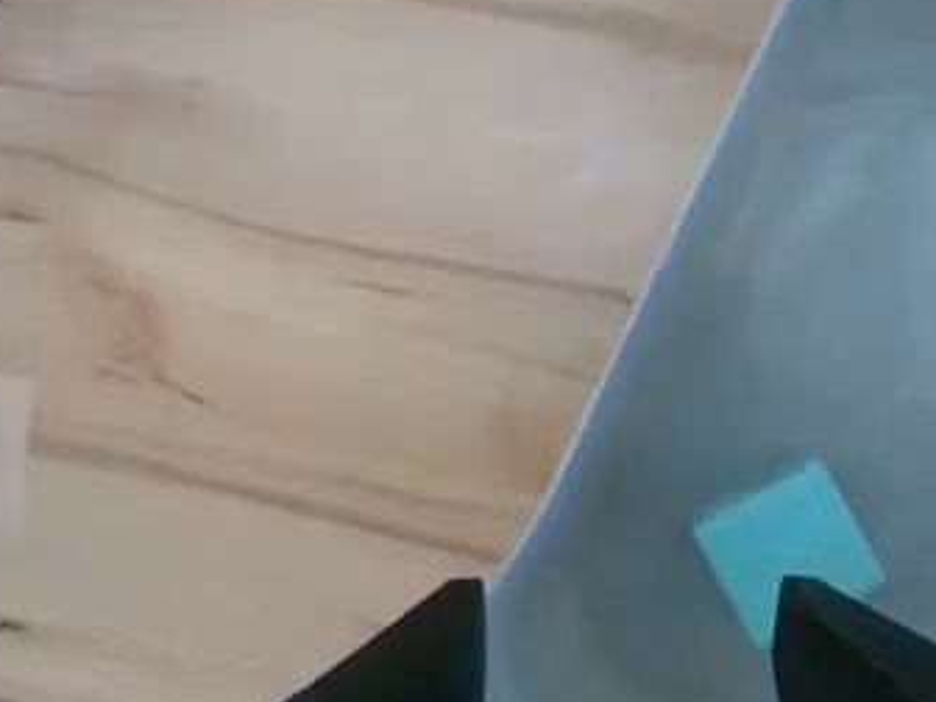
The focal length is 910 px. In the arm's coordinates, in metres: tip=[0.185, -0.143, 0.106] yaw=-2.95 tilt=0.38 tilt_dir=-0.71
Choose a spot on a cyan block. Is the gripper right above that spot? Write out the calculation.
Cyan block: pixel (781, 530)
Going straight down, the gripper lands at: (704, 522)
Error right in the image ≈ 0.017 m
Error up in the image ≈ -0.001 m
Image right, in the arm's axes = (cos(yaw), sin(yaw)) = (cos(-2.95), sin(-2.95)) = (-0.982, -0.190)
Image up, in the arm's axes = (-sin(yaw), cos(yaw)) = (0.190, -0.982)
Move = error right × image right + error up × image up = 0.017 × (-0.982, -0.190) + (-0.001) × (0.190, -0.982) = (-0.017, -0.002) m
New position = tip + move = (0.185, -0.143) + (-0.017, -0.002) = (0.168, -0.145) m
Distance to move = √((-0.017)² + (-0.002)²) = 0.017 m
Lined up (within 0.02 m)? 0.017 < 0.02, so yes
